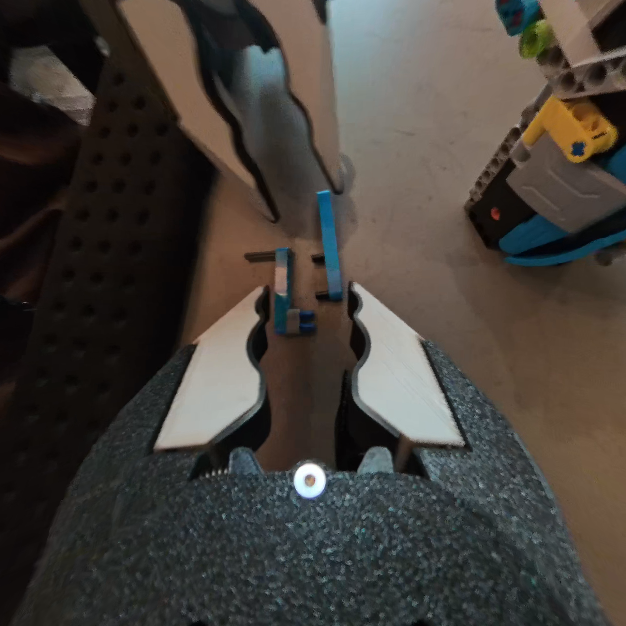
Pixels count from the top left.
distance camera to the point at (298, 291) (m) ... 0.167
viewer distance to the point at (267, 384) (m) ... 0.161
relative depth the point at (318, 430) wrt the point at (595, 144) (m) ... 0.076
camera range to the point at (481, 402) (m) ... 0.071
the point at (603, 281) z distance from camera (m) ... 0.139
